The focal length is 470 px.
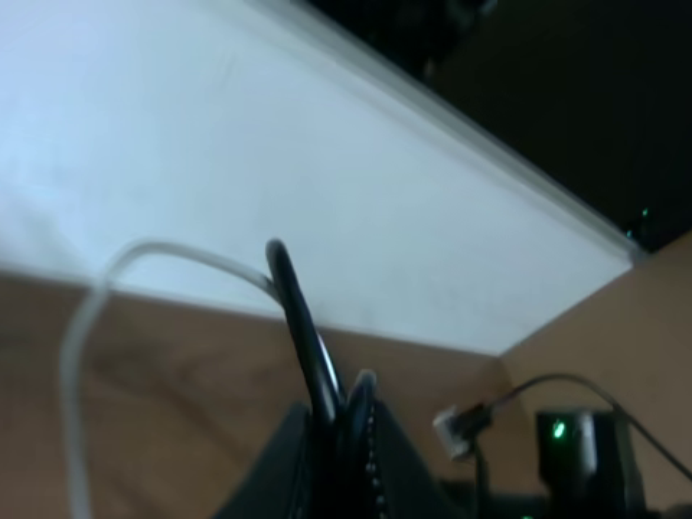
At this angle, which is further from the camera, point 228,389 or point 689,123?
point 689,123

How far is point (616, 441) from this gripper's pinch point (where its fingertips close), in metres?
0.37

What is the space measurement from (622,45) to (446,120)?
0.969 ft

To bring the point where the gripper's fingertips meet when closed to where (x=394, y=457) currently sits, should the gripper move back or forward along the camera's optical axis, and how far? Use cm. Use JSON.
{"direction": "back", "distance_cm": 2.6}

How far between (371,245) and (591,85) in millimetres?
382

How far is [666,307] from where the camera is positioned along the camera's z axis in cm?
88.9

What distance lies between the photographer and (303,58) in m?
0.40

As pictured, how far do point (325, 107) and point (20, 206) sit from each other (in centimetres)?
30.3

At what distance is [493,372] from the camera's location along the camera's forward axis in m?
1.06

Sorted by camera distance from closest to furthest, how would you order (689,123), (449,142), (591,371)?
(449,142)
(689,123)
(591,371)

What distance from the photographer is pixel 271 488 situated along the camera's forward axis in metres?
0.06

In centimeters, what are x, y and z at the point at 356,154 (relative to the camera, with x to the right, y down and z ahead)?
(1.1, -11.3, 50.7)

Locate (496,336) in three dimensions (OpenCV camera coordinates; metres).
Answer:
(0.330, 0.169, 1.032)

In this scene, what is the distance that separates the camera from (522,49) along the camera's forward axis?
0.59m

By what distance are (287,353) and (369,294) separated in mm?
159

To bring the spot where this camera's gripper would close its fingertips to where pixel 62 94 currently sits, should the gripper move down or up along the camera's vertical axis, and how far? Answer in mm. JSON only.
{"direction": "up", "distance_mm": 165}

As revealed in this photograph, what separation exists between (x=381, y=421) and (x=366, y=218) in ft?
1.71

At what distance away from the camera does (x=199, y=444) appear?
507 millimetres

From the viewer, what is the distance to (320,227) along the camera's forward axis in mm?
582

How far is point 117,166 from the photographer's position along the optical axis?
16.97 inches

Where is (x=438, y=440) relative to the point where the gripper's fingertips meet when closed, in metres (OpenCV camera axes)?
(0.157, 0.268, 0.687)

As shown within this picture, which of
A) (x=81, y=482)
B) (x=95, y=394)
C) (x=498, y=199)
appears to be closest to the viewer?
(x=81, y=482)

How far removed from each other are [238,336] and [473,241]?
1.214 feet

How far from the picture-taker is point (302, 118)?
0.45m

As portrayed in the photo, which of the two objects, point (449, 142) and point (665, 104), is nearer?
point (449, 142)

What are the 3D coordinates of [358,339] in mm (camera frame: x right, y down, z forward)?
(21, 138, 811)
